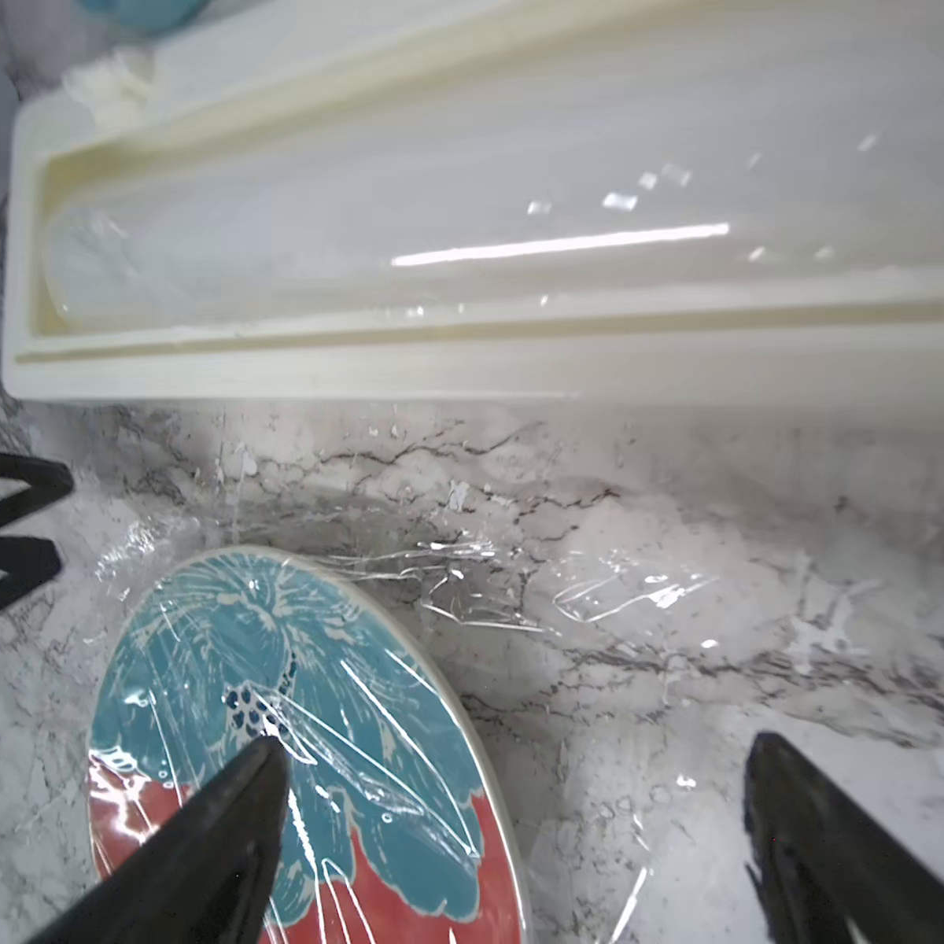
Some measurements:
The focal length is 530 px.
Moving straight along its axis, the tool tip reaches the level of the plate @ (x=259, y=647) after 9.0 centimetres.
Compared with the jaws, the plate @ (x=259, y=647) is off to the left.
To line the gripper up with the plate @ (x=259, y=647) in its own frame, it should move 9.4 centimetres left and 6.1 centimetres down.
